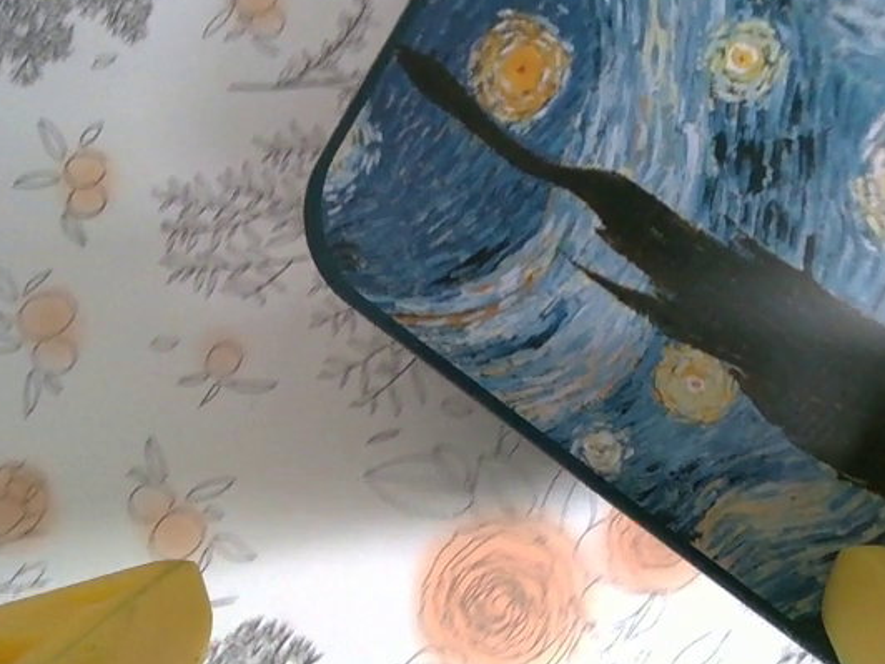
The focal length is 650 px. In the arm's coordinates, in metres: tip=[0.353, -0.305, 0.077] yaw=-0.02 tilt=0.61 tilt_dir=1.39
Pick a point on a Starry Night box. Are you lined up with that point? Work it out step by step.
Starry Night box: pixel (722, 232)
Spot straight below the gripper: (494, 531)
Offset right in the image ≈ 0.032 m
Offset up in the image ≈ 0.052 m
Image right, in the arm's axes = (cos(yaw), sin(yaw)) = (cos(-0.02), sin(-0.02)) = (1.000, -0.020)
Image up, in the arm's axes = (-sin(yaw), cos(yaw)) = (0.020, 1.000)
Move = offset right * image right + offset up * image up = 0.032 * (1.000, -0.020) + 0.052 * (0.020, 1.000) = (0.033, 0.051) m
New position = tip + move = (0.353, -0.305) + (0.033, 0.051) = (0.386, -0.254) m
Distance to move = sqrt(0.033^2 + 0.051^2) = 0.061 m
Lined up (within 0.02 m)? 0.061 >= 0.02, so no
